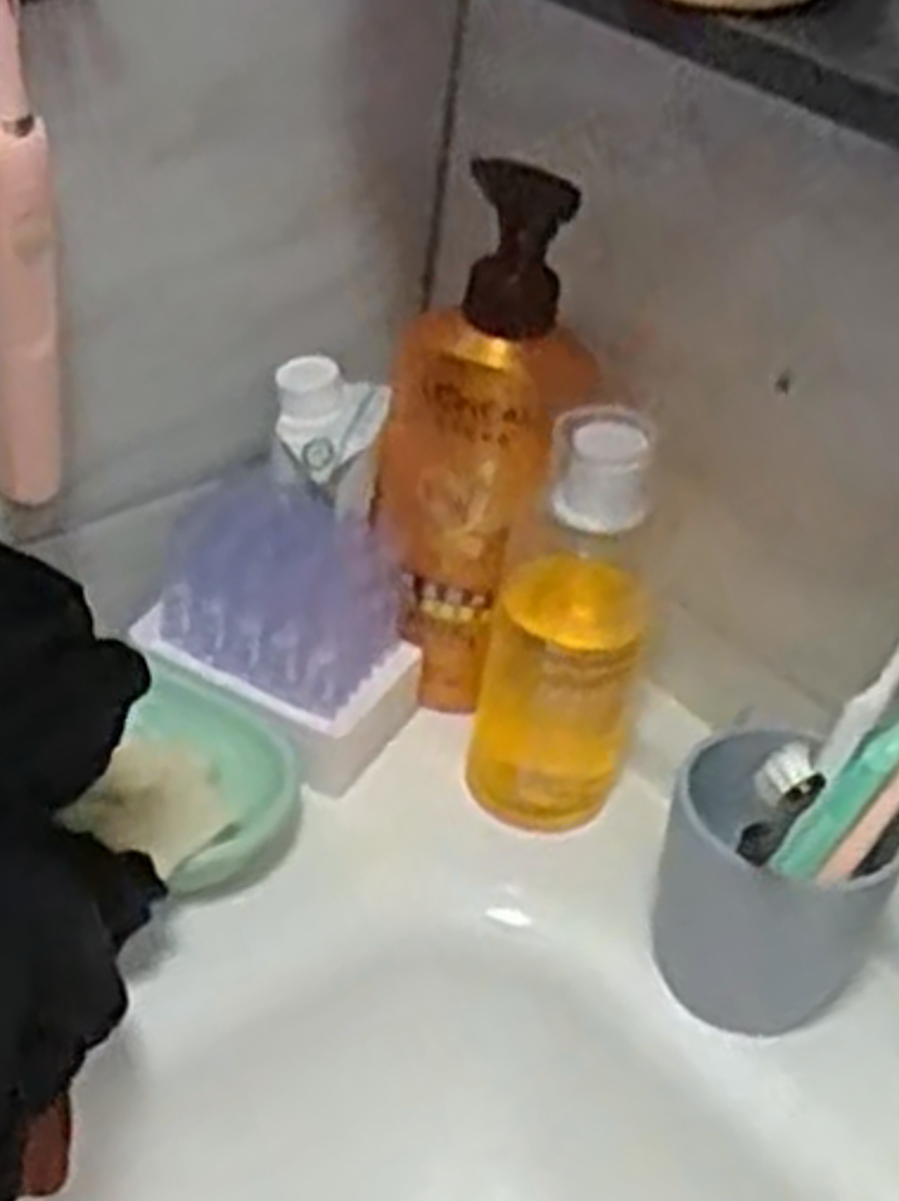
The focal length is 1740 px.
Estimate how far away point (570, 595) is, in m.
0.655
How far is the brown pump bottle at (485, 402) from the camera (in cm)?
70.9
